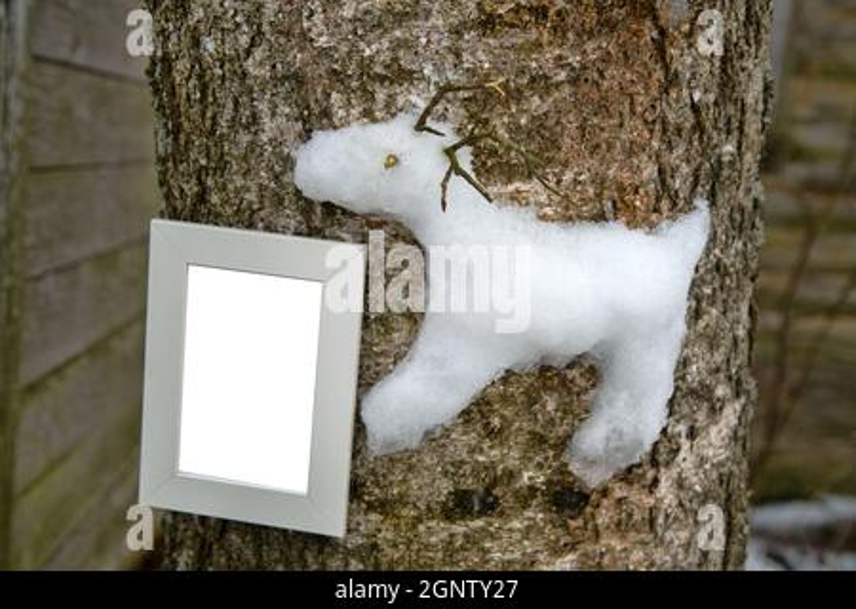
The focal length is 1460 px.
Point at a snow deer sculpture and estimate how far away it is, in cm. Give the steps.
Location: (565, 294)
Endpoints: (303, 145), (668, 396)
Span in pixels = √((668 - 303)² + (396 - 145)²) = 443 px
Physical span ≈ 30.0 cm
Depth = focal length × physical span / span in pixels = 1460 × 30.0 / 443 = 98.9 cm
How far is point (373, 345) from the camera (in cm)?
99.6
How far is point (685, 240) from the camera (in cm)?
101.2
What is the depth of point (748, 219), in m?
1.080
